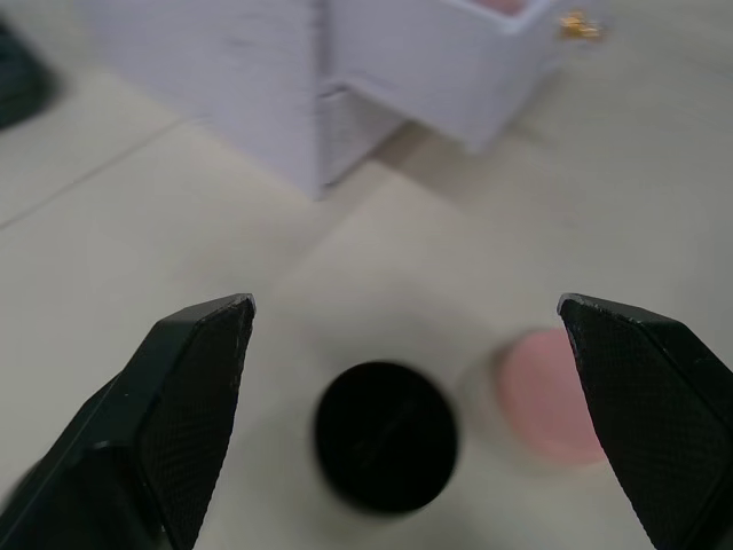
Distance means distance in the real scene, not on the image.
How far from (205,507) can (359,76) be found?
0.573ft

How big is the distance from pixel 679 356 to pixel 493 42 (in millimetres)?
124

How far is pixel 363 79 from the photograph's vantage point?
0.20m

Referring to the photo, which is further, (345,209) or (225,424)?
(345,209)

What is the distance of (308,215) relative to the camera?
25.9 cm

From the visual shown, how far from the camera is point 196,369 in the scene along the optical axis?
0.07 meters

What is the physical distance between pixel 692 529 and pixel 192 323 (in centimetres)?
8.0

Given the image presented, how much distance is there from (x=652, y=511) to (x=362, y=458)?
95mm

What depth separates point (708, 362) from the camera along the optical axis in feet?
0.21

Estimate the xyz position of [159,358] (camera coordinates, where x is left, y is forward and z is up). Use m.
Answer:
(0.031, 0.066, -0.013)

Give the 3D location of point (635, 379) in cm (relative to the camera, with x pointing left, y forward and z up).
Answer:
(-4.5, 7.4, -1.8)

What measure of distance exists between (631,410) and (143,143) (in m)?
0.31

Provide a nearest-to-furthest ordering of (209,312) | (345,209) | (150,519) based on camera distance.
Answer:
(150,519) < (209,312) < (345,209)

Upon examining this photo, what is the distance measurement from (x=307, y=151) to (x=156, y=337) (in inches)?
7.06

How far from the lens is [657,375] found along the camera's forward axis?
2.70 inches

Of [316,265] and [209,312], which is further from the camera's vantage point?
[316,265]

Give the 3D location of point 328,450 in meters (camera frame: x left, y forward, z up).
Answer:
(0.013, 0.148, -0.060)

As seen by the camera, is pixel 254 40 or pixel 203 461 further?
pixel 254 40

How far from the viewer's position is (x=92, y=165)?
275 mm

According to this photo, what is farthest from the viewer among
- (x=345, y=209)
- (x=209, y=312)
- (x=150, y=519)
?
(x=345, y=209)

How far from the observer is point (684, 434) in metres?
0.06

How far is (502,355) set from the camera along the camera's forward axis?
208 mm

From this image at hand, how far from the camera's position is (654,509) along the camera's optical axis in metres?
0.07
